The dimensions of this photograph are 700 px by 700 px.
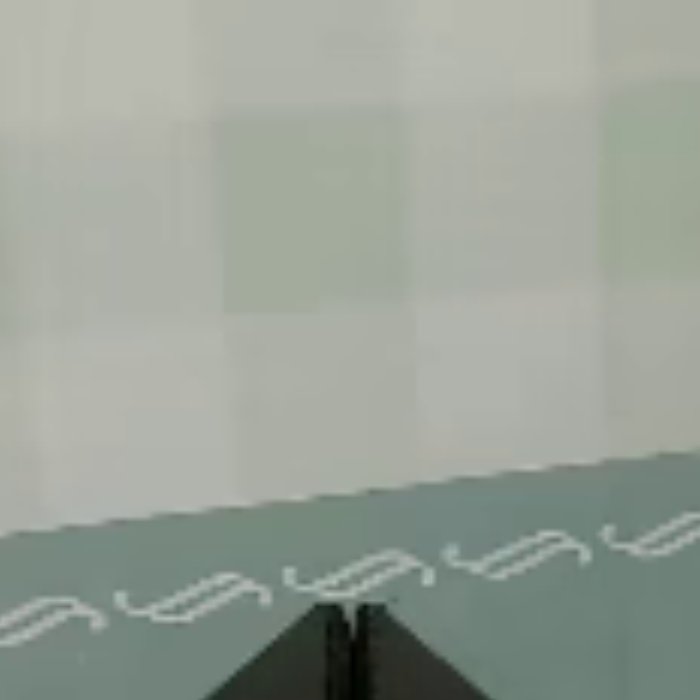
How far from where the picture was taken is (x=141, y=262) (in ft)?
0.953

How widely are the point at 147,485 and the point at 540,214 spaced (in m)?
0.099

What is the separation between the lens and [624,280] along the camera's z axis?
0.308 m

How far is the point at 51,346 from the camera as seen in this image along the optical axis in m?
0.290

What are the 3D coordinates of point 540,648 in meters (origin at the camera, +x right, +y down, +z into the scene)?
(0.042, 0.067, 0.319)

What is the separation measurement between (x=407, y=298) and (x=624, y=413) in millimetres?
55

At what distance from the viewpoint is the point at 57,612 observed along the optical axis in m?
0.299

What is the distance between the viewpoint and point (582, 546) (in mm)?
317

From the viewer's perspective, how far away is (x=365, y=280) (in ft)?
0.980

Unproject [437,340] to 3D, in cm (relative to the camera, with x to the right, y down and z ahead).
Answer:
(1.8, -0.2, 30.4)

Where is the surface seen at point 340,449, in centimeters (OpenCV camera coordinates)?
(-0.2, 2.1, 30.4)

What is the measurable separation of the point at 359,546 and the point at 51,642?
6.7 centimetres

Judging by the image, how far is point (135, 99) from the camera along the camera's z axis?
0.285m

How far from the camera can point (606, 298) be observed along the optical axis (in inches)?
12.13

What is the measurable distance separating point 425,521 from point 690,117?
0.102m

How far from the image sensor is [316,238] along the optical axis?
0.970 feet

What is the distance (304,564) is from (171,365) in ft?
0.169

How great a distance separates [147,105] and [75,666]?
0.383 feet
